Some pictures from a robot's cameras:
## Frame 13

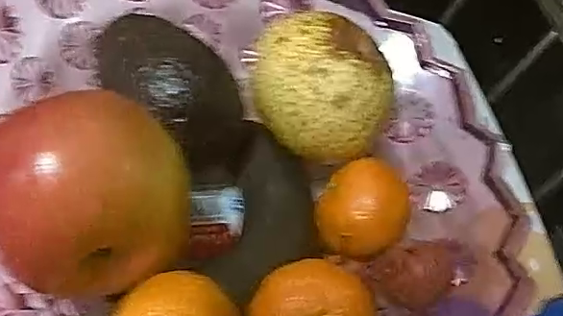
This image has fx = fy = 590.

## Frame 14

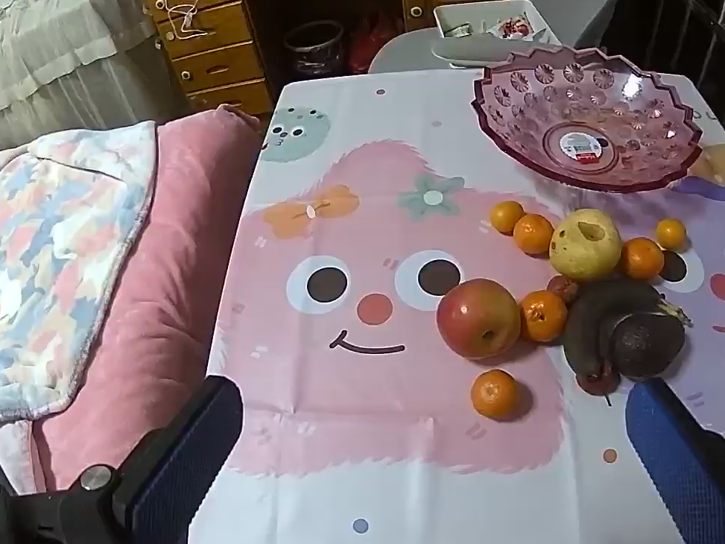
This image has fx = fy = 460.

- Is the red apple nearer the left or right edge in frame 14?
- right
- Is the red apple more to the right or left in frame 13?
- left
